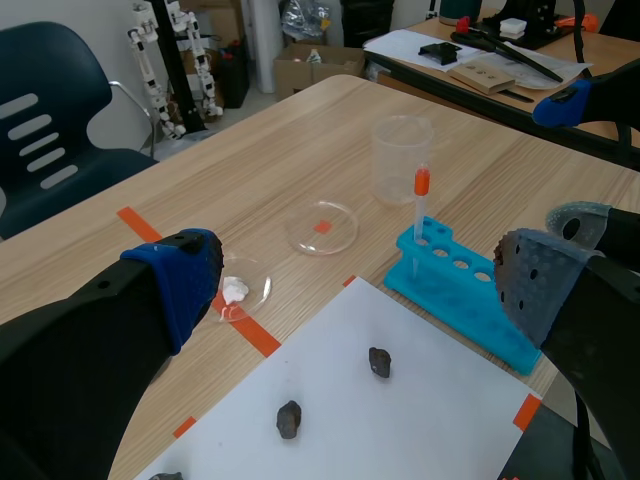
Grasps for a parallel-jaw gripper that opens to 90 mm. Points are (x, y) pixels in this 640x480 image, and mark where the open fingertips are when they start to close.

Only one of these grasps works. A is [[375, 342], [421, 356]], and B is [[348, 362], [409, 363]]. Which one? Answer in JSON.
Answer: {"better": "B", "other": "misses"}

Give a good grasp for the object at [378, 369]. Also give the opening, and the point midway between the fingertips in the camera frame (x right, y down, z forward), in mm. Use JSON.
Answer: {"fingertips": [[357, 365], [401, 366]], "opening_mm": 40, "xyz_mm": [51, 110, 363]}

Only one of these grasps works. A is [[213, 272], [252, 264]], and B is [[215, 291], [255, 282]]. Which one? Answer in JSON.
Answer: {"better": "B", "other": "misses"}

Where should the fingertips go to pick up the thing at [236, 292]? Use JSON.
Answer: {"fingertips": [[215, 295], [257, 287]]}

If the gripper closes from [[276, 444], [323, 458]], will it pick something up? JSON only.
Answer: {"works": false, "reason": "slips"}

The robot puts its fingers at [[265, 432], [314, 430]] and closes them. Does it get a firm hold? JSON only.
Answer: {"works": true}

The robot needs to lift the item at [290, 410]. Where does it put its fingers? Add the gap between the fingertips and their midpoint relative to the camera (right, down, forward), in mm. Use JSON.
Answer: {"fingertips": [[267, 415], [312, 427]], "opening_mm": 40, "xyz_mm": [-29, 148, 331]}

